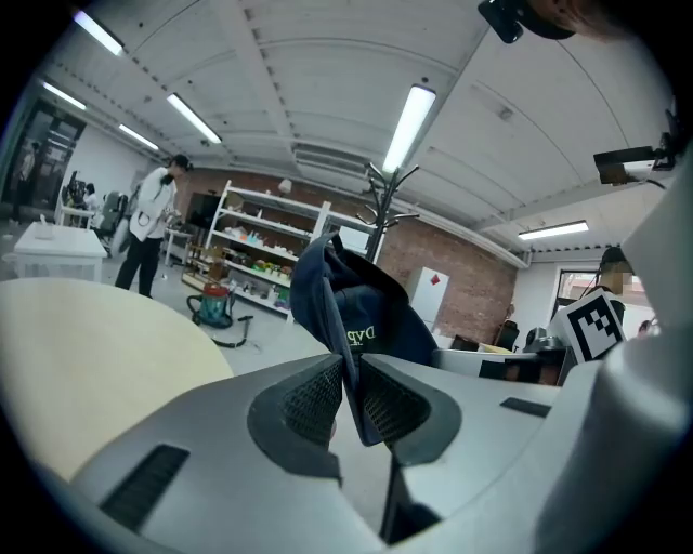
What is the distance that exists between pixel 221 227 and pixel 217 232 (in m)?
0.452

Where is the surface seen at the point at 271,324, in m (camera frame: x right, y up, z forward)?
(-1.133, -0.707, 2.181)

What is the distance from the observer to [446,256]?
3.154 meters

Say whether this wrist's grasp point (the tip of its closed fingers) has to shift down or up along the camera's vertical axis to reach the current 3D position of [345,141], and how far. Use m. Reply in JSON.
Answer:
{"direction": "up", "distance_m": 2.035}

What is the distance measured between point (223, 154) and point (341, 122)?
10.408 ft

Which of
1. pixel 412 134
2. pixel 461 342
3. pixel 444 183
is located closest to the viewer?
pixel 412 134

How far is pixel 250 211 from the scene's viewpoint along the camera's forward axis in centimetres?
301.8

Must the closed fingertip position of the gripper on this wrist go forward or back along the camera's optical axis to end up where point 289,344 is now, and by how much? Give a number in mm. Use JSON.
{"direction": "forward", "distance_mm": 1734}

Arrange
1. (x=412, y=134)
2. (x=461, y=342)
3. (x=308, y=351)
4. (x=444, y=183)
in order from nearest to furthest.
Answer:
1. (x=412, y=134)
2. (x=308, y=351)
3. (x=444, y=183)
4. (x=461, y=342)

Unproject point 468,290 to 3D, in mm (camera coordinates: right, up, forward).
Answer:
(2616, -343, 3176)

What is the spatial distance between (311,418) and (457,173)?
2.844m

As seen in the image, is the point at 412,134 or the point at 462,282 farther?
the point at 462,282

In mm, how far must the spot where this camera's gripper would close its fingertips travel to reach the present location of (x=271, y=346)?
1939

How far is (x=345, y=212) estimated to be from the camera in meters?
3.092

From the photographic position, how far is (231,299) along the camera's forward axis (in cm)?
172.1

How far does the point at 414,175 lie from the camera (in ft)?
7.752

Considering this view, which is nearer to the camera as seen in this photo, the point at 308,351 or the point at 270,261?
the point at 308,351

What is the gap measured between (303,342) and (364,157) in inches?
111.83

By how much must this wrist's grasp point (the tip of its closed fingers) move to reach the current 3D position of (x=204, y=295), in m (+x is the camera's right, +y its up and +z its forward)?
(-1.626, -0.179, 1.354)

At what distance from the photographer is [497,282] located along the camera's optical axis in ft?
10.454

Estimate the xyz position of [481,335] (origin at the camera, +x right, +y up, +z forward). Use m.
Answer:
(3.161, -1.472, 3.210)

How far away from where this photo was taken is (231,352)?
4.196ft

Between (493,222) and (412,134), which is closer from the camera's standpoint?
(412,134)

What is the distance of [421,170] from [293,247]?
2.568 m

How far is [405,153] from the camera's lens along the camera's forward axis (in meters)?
1.506

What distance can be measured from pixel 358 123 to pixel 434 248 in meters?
2.605

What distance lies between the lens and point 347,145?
6.973 feet
